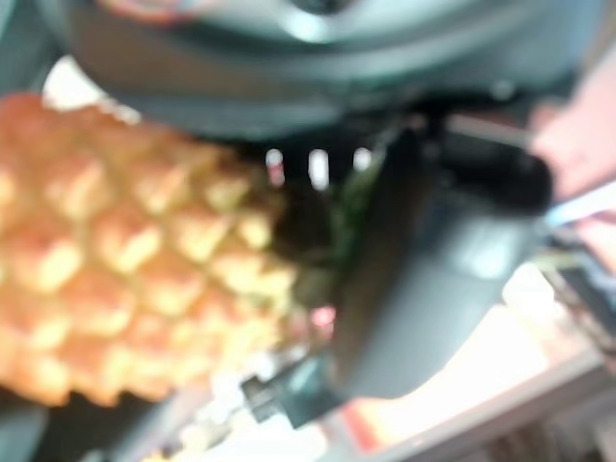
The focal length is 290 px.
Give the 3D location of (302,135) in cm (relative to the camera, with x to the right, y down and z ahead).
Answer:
(-0.4, -2.4, 6.6)

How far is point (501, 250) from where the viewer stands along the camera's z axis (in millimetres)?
51

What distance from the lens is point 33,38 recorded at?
23.3 centimetres

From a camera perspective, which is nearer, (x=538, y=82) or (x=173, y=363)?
(x=538, y=82)

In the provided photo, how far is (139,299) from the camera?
7.4 centimetres

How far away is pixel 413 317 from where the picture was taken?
6.2cm

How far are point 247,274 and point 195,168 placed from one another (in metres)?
0.030

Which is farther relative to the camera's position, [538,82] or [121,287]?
[121,287]

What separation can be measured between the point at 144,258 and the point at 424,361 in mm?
72

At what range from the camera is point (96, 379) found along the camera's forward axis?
3.00 inches

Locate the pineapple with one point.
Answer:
[125,260]

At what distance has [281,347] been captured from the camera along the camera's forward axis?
9.6cm

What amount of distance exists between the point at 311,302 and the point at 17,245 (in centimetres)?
7.1

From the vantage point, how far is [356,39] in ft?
0.149

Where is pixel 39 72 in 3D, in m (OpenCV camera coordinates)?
(-0.250, -0.151, 0.252)

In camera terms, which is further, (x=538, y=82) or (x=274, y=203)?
(x=274, y=203)

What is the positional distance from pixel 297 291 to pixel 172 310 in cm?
3.3

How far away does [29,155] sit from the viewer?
0.223ft
